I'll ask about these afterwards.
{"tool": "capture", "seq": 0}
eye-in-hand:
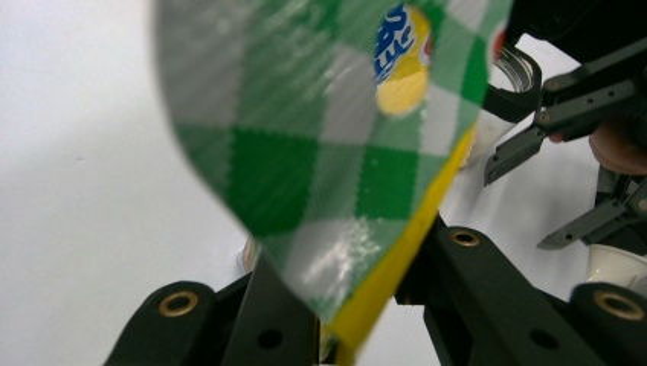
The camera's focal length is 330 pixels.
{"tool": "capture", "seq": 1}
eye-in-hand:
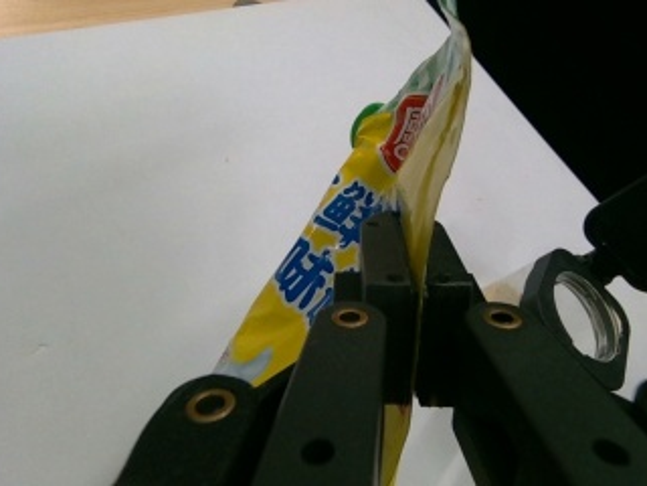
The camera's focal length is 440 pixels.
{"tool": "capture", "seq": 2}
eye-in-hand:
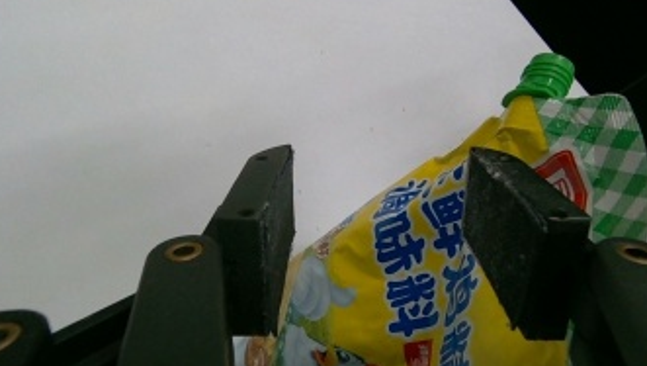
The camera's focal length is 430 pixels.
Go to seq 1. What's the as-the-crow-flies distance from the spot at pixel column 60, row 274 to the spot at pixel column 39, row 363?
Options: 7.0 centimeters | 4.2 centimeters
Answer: 4.2 centimeters
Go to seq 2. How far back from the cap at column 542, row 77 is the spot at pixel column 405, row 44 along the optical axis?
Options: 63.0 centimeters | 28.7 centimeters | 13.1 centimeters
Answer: 28.7 centimeters
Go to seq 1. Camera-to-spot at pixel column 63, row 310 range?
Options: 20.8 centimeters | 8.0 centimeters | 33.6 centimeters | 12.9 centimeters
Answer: 20.8 centimeters
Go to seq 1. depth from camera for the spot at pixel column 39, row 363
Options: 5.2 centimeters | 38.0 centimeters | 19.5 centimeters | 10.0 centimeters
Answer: 19.5 centimeters
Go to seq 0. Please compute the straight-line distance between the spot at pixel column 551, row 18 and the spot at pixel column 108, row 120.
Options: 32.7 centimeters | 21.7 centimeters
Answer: 32.7 centimeters
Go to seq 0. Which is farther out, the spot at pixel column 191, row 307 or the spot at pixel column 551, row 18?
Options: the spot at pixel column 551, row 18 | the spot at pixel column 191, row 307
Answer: the spot at pixel column 551, row 18
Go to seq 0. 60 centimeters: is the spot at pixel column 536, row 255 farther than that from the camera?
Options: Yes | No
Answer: No
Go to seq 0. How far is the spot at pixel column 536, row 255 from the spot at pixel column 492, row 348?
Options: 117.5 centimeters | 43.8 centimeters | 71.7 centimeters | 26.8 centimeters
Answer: 26.8 centimeters
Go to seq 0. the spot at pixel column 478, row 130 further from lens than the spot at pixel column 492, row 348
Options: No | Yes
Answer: Yes
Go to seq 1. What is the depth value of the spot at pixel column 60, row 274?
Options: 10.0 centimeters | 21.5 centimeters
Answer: 21.5 centimeters
